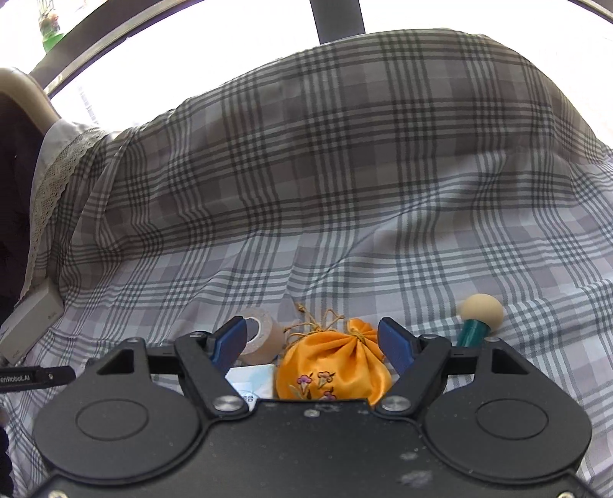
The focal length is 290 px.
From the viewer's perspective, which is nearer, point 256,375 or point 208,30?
point 256,375

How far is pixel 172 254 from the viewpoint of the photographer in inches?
15.20

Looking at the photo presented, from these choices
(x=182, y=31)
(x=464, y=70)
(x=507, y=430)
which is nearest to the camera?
(x=507, y=430)

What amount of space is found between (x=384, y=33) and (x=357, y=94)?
0.292 ft

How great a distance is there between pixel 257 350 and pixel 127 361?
0.15 metres

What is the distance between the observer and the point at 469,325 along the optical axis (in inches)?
7.83

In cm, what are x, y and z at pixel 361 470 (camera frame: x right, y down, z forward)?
(0.8, 3.8, 3.8)

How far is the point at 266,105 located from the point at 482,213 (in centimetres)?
28.6

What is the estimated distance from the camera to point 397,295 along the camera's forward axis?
0.856ft

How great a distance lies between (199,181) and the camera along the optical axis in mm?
341

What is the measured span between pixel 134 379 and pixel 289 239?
29.7 centimetres

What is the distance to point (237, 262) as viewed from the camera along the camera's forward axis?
13.08 inches

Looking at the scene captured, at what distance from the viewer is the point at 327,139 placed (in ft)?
0.99

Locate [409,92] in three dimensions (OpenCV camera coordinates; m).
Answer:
(0.106, -0.177, 0.269)

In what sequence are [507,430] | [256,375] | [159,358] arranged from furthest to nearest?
[256,375]
[159,358]
[507,430]

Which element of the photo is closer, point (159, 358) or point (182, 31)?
point (159, 358)

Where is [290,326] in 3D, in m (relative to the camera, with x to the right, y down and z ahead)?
(-0.022, 0.068, 0.257)

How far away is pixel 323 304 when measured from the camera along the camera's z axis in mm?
271

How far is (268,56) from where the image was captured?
38.6cm

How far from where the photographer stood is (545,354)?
175mm

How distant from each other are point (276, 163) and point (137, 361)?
288 millimetres

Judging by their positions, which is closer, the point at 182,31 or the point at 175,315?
the point at 175,315

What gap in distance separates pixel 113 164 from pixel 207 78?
0.22 meters
